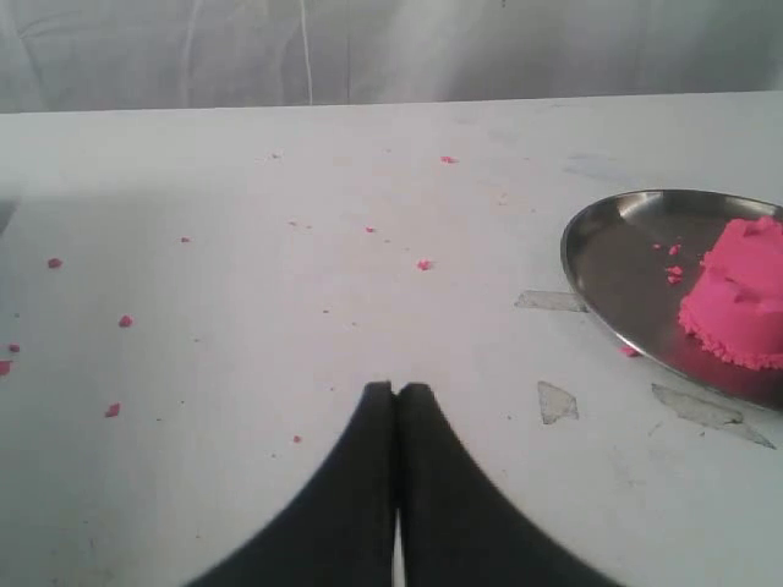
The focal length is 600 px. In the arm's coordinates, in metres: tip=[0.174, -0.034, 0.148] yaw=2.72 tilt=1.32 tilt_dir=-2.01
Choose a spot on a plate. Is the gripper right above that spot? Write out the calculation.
Plate: pixel (600, 262)
Where the gripper would land: below the image
Error right in the image ≈ 0.156 m
Error up in the image ≈ 0.272 m
Image right, in the arm's axes = (cos(yaw), sin(yaw)) = (cos(2.72), sin(2.72)) = (-0.912, 0.409)
Image up, in the arm's axes = (-sin(yaw), cos(yaw)) = (-0.409, -0.912)
Move = error right * image right + error up * image up = 0.156 * (-0.912, 0.409) + 0.272 * (-0.409, -0.912) = (-0.254, -0.184) m
New position = tip + move = (0.174, -0.034) + (-0.254, -0.184) = (-0.080, -0.218) m
Length of the move = sqrt((-0.254)^2 + (-0.184)^2) = 0.314 m
Lined up (within 0.02 m)? 0.314 >= 0.02, so no
